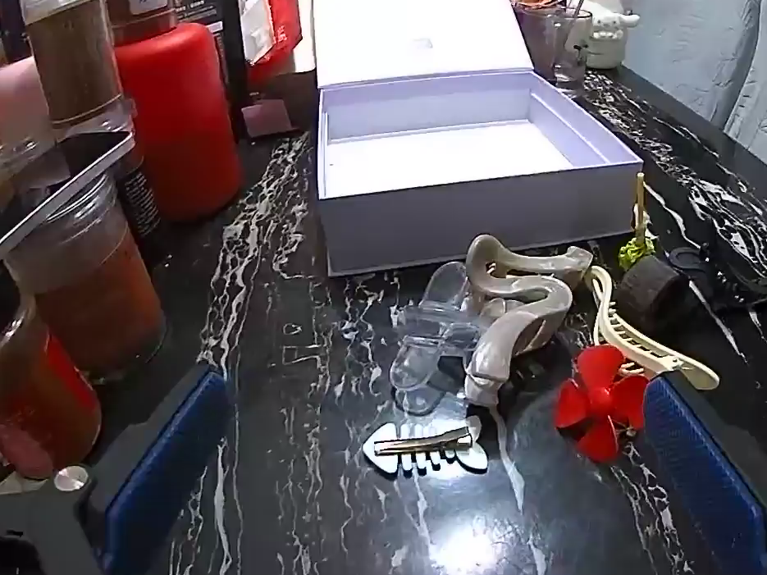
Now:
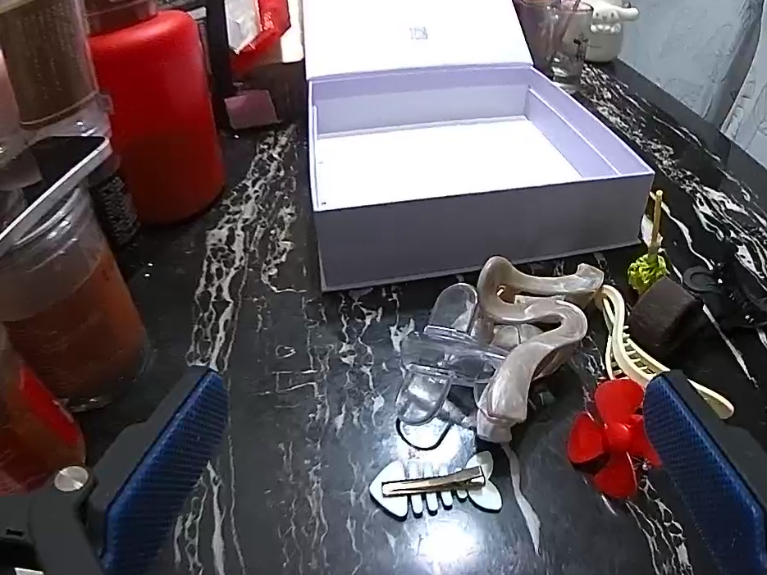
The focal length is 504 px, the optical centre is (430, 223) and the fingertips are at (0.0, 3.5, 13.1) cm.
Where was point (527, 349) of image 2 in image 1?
[512, 317]
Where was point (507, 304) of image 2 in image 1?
[496, 279]
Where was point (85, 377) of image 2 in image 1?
[105, 353]
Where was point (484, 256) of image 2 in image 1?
[473, 235]
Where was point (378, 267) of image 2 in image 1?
[381, 255]
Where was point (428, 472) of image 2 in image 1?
[419, 433]
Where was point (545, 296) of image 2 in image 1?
[534, 274]
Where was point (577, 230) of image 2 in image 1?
[572, 221]
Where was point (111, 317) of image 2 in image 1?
[132, 298]
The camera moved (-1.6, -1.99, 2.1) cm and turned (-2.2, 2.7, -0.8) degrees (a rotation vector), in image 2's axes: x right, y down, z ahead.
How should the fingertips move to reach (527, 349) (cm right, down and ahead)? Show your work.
Same point in image 1: (512, 317)
Lens distortion: small
With the camera's turn undone = (512, 317) rotated by (2.2, -2.7, 0.8) degrees = (486, 298)
Shift in y = 298 - 349 = -51 px
Pixels from centre = 298 - 223 = 75 px
Depth = (focal length * move down - pixels from centre * move ahead) / shift = (504 * (-1.99) - 75 * 2.1) / (-51) = (-1002.96 - 157.5) / (-51) = -1160.46 / (-51) = 22.8 cm
Right of the camera ≈ 4.5 cm
Down from the camera ≈ 5.8 cm
From the fingertips = (right, down, depth) - fingertips = (4.5, 5.8, 22.8) - (0.0, 3.5, 13.1) = (4.5, 2.3, 9.7) cm
Would the fingertips close on that exact spot? no
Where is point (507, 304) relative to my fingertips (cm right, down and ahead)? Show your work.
Same point in image 1: (496, 279)
Lens distortion: small
With the camera's turn undone = (496, 279) rotated by (2.2, -2.7, 0.8) degrees = (471, 260)
Shift in y = 260 - 304 = -44 px
Pixels from centre = 260 - 223 = 37 px
Depth = (focal length * move down - pixels from centre * move ahead) / shift = (504 * (-1.99) - 37 * 2.1) / (-44) = (-1002.96 - 77.7) / (-44) = -1080.66 / (-44) = 24.6 cm
Right of the camera = (x - centre x) * depth / focal length = (507 - 430) * 24.6 / 504 = 3.8 cm
Down from the camera = (y - centre y) * depth / focal length = (304 - 223) * 24.6 / 504 = 4.0 cm
From the fingertips = (right, down, depth) - fingertips = (3.8, 4.0, 24.6) - (0.0, 3.5, 13.1) = (3.8, 0.5, 11.5) cm
Would the fingertips close on that exact spot? no
